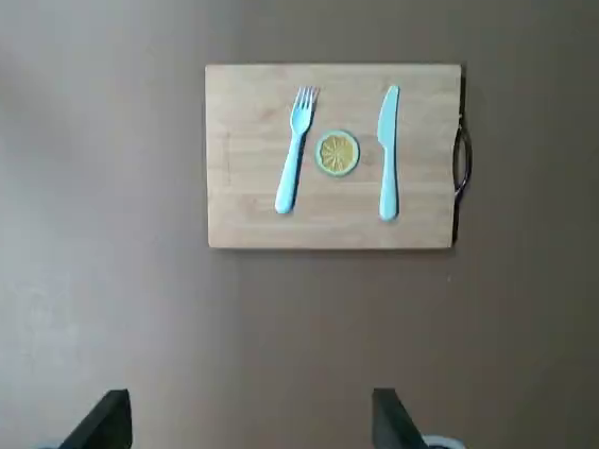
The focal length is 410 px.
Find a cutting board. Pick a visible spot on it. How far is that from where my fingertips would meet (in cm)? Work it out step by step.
Where the fingertips would meet: at (255, 393), depth ≈ 15.6 cm
Cutting board: at (249, 98), depth ≈ 54.3 cm
Forward = object depth - fingertip depth = 54.3 - 15.6 = 38.7 cm
Right of the fingertips ≈ -2.9 cm
Down from the fingertips ≈ -25.4 cm
Total distance = √(forward² + right² + down²) = √(38.7² + (-2.9)² + (-25.4)²) = 46.4 cm
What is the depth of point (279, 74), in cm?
53.8
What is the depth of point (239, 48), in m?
0.542
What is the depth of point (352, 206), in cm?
55.7
